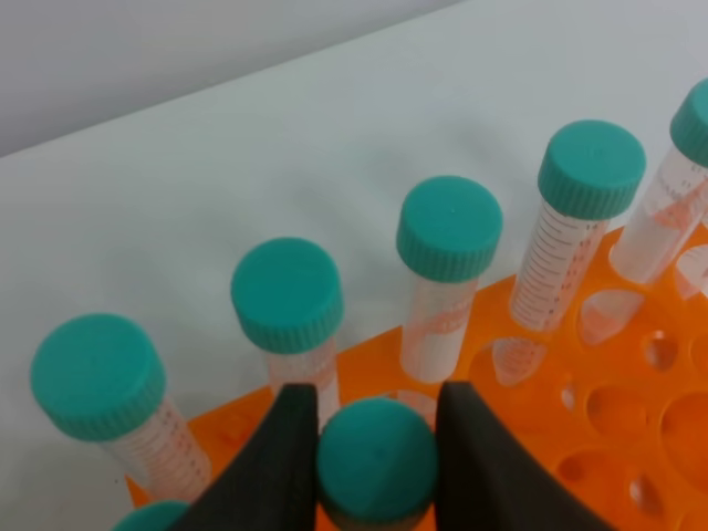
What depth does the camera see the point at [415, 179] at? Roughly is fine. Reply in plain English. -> I'd estimate 12in.
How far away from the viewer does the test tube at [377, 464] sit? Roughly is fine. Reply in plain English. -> It's roughly 4in from the lens.
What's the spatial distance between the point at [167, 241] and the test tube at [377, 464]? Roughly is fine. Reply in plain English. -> Around 8in.
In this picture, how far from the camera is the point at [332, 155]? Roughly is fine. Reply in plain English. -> About 13in from the camera.
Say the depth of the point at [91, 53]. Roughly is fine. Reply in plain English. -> I'd estimate 12in.
